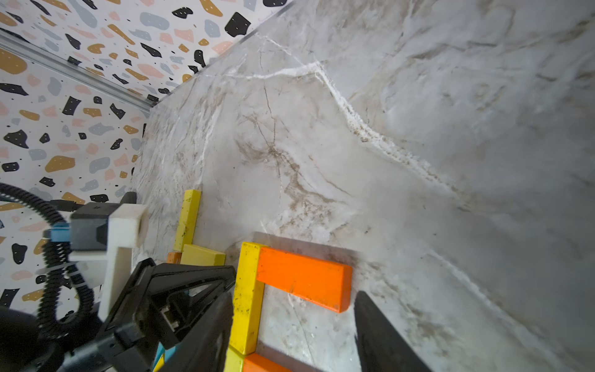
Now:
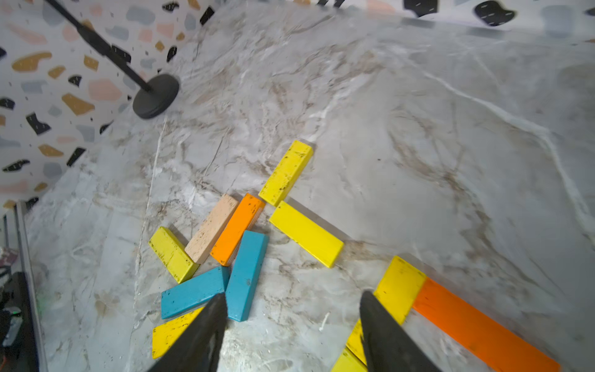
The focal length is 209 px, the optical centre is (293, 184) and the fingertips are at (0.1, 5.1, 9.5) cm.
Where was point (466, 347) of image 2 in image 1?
[291, 292]
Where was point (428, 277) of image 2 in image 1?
[262, 247]
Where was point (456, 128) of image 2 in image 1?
[269, 106]
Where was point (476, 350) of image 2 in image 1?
[294, 291]
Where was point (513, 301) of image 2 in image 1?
[323, 227]
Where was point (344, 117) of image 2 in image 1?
[213, 149]
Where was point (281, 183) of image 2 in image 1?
[182, 230]
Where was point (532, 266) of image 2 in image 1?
[329, 186]
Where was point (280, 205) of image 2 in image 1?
[184, 249]
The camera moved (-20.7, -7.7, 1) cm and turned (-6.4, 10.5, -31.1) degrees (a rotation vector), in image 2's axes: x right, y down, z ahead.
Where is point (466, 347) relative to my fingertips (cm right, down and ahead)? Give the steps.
Same point in image 1: (291, 292)
Lens distortion: small
Corrected for the turn = (291, 292) rotated by (6.4, -10.5, 31.1) degrees = (205, 242)
Shift in x = 205 - 466 = -261 px
Pixels from centre = 205 - 293 = -88 px
Depth = (focal length × move right - pixels from centre × move ahead) / shift = (209 × (-20.7) - (-88) × 1) / (-261) = (-4326.3 - (-88)) / (-261) = -4238.3 / (-261) = 16.2 cm
Right of the camera ≈ 13.5 cm
Down from the camera ≈ 11.8 cm
From the fingertips = (right, down, depth) - fingertips = (13.5, 11.8, 16.2) - (0.1, 5.1, 9.5) = (13.4, 6.7, 6.7) cm
Between the fingers? no
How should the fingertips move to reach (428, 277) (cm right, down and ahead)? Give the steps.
Same point in image 1: (262, 247)
Lens distortion: small
Corrected for the turn = (262, 247) rotated by (6.4, -10.5, 31.1) degrees = (201, 190)
Shift in x = 201 - 428 = -227 px
Pixels from centre = 201 - 293 = -92 px
Depth = (focal length × move right - pixels from centre × move ahead) / shift = (209 × (-20.7) - (-92) × 1) / (-227) = (-4326.3 - (-92)) / (-227) = -4234.3 / (-227) = 18.7 cm
Right of the camera ≈ 12.1 cm
Down from the camera ≈ 7.8 cm
From the fingertips = (right, down, depth) - fingertips = (12.1, 7.8, 18.7) - (0.1, 5.1, 9.5) = (12.0, 2.7, 9.2) cm
Between the fingers? no
